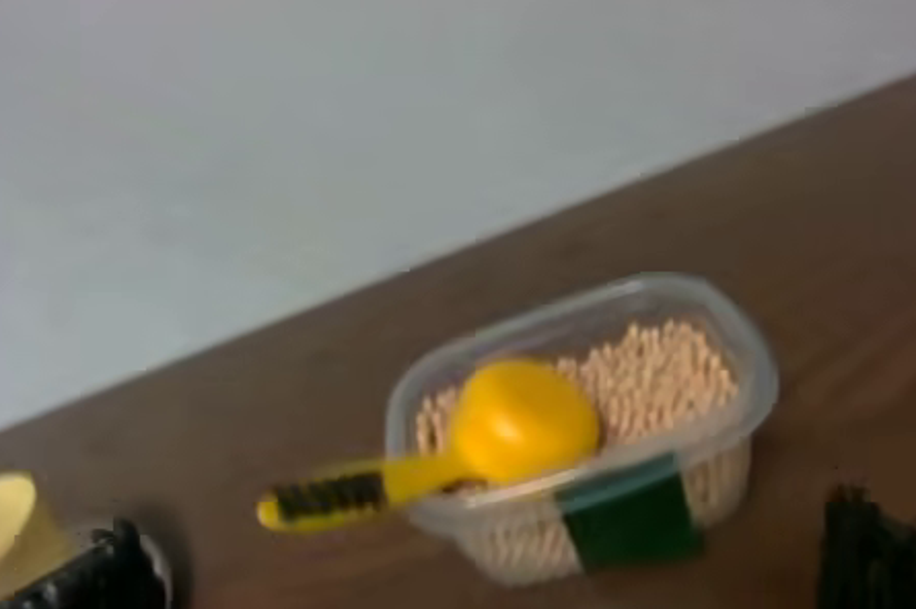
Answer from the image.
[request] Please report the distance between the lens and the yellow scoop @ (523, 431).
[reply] 26.9 cm
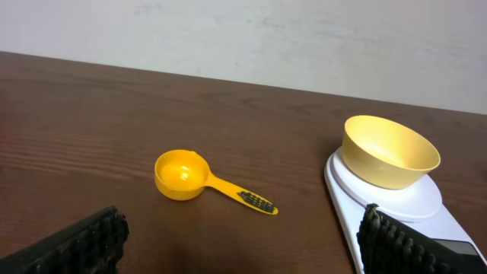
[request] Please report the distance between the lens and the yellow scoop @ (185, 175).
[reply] 31.0 cm
